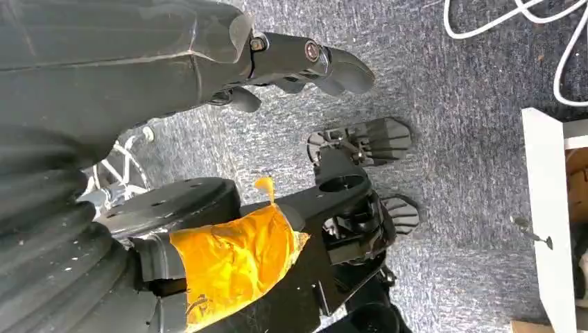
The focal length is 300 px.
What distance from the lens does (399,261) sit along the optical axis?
2.173 feet

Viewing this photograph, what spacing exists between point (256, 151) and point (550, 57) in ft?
1.915

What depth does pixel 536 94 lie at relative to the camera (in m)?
0.464

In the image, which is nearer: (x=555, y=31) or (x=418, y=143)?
(x=555, y=31)

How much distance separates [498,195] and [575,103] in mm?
178

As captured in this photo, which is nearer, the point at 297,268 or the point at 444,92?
the point at 297,268

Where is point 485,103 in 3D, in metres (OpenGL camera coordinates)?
(0.320, 0.109, -0.498)

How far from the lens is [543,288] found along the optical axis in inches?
20.26

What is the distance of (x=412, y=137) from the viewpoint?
1.870 ft

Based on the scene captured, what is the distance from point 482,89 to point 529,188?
0.186 metres

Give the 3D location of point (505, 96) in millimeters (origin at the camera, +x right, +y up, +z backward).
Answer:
(344, 116, -483)

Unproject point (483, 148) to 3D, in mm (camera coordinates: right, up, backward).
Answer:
(331, 34, -520)

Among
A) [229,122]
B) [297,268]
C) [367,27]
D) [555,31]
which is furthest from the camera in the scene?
[229,122]

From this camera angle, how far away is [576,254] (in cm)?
45.0

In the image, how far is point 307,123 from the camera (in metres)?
0.669

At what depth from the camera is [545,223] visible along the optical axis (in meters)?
0.452

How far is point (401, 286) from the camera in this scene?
678 millimetres

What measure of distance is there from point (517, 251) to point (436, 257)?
0.459 feet

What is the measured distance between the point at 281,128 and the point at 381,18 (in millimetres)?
304

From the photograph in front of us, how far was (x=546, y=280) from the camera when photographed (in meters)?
0.489

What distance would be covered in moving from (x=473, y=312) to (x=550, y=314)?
144 mm

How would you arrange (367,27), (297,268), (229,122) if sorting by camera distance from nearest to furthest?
(297,268), (367,27), (229,122)

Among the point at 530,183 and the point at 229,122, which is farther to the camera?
the point at 229,122
